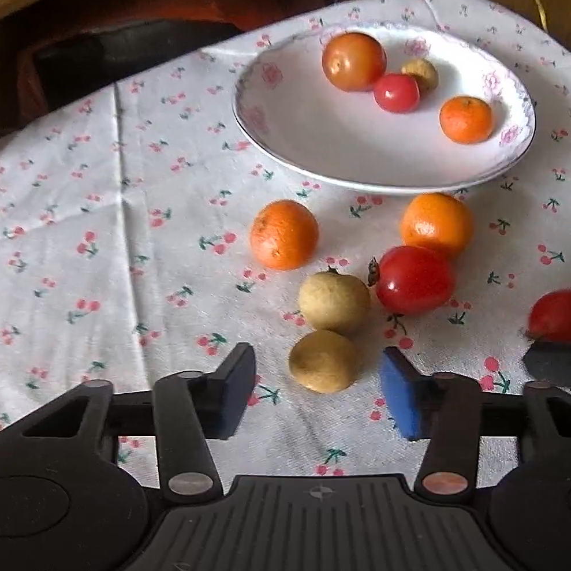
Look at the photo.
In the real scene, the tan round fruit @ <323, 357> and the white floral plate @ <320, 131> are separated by 15.1 centimetres, point to point.
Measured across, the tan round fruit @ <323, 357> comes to 2.6 centimetres.
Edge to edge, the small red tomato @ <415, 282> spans 3.3 centimetres.
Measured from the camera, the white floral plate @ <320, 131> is 25.6 centimetres away.
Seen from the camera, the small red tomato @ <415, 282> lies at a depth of 17.3 centimetres.
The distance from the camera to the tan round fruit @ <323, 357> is 15.7 centimetres.
